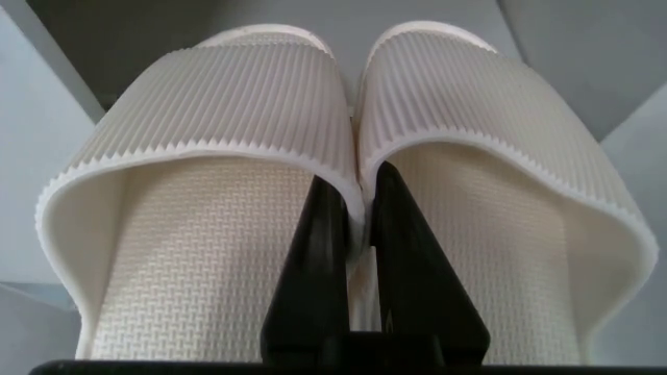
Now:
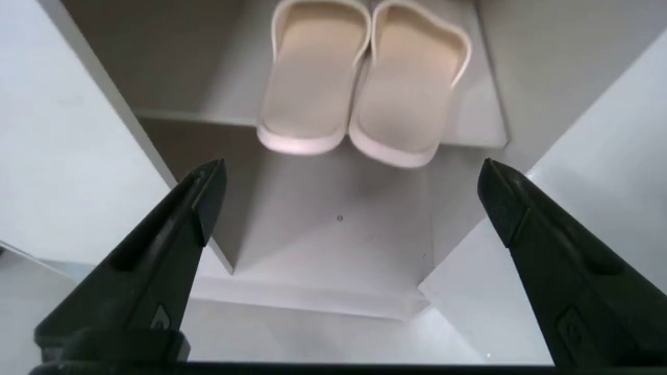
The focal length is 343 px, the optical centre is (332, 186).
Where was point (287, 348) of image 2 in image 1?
out of view
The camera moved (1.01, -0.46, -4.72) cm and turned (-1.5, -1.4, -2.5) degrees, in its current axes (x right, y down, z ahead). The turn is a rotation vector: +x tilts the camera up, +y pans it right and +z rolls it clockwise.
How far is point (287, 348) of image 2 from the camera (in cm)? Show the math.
Same point in image 1: out of view, so can't triangulate
Estimated depth ≈ 50.6 cm
